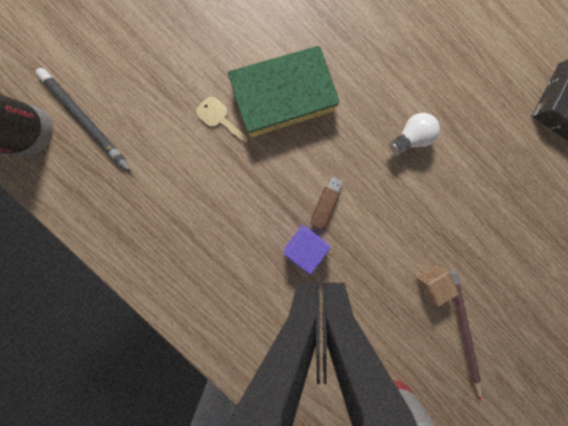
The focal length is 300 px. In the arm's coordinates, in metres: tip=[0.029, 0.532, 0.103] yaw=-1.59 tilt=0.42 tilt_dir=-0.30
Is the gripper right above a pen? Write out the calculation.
Pen: at (83, 118)
Spot straight below the gripper: (299, 242)
Error right in the image ≈ -0.201 m
Error up in the image ≈ 0.115 m
Image right, in the arm's axes = (cos(yaw), sin(yaw)) = (cos(-1.59), sin(-1.59)) = (-0.019, -1.000)
Image up, in the arm's axes = (-sin(yaw), cos(yaw)) = (1.000, -0.019)
Move = error right · image right + error up · image up = -0.201 · (-0.019, -1.000) + 0.115 · (1.000, -0.019) = (0.119, 0.199) m
Goal = tip + move = (0.029, 0.532) + (0.119, 0.199) = (0.148, 0.731) m
Distance to move = √(0.119² + 0.199²) = 0.232 m
Lined up (within 0.02 m)? 0.232 ≥ 0.02, so no
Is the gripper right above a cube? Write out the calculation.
Cube: at (306, 250)
Spot straight below the gripper: (299, 242)
Error right in the image ≈ 0.006 m
Error up in the image ≈ -0.008 m
Image right, in the arm's axes = (cos(yaw), sin(yaw)) = (cos(-1.59), sin(-1.59)) = (-0.019, -1.000)
Image up, in the arm's axes = (-sin(yaw), cos(yaw)) = (1.000, -0.019)
Move = error right · image right + error up · image up = 0.006 · (-0.019, -1.000) + (-0.008) · (1.000, -0.019) = (-0.008, -0.006) m
Goal = tip + move = (0.029, 0.532) + (-0.008, -0.006) = (0.021, 0.526) m
Distance to move = √((-0.008)² + (-0.006)²) = 0.010 m
Lined up (within 0.02 m)? 0.010 < 0.02, so yes
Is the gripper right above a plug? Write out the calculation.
Plug: at (326, 204)
Spot straight below the gripper: (299, 242)
Error right in the image ≈ 0.027 m
Error up in the image ≈ 0.034 m
Image right, in the arm's axes = (cos(yaw), sin(yaw)) = (cos(-1.59), sin(-1.59)) = (-0.019, -1.000)
Image up, in the arm's axes = (-sin(yaw), cos(yaw)) = (1.000, -0.019)
Move = error right · image right + error up · image up = 0.027 · (-0.019, -1.000) + 0.034 · (1.000, -0.019) = (0.033, -0.028) m
Goal = tip + move = (0.029, 0.532) + (0.033, -0.028) = (0.062, 0.504) m
Distance to move = √(0.033² + (-0.028)²) = 0.043 m
Lined up (within 0.02 m)? 0.043 ≥ 0.02, so no
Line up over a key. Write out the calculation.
Key: at (217, 116)
Spot straight below the gripper: (299, 242)
Error right in the image ≈ -0.081 m
Error up in the image ≈ 0.122 m
Image right, in the arm's axes = (cos(yaw), sin(yaw)) = (cos(-1.59), sin(-1.59)) = (-0.019, -1.000)
Image up, in the arm's axes = (-sin(yaw), cos(yaw)) = (1.000, -0.019)
Move = error right · image right + error up · image up = -0.081 · (-0.019, -1.000) + 0.122 · (1.000, -0.019) = (0.124, 0.079) m
Goal = tip + move = (0.029, 0.532) + (0.124, 0.079) = (0.153, 0.611) m
Distance to move = √(0.124² + 0.079²) = 0.147 m
Lined up before the move (within 0.02 m)? 0.147 ≥ 0.02, so no
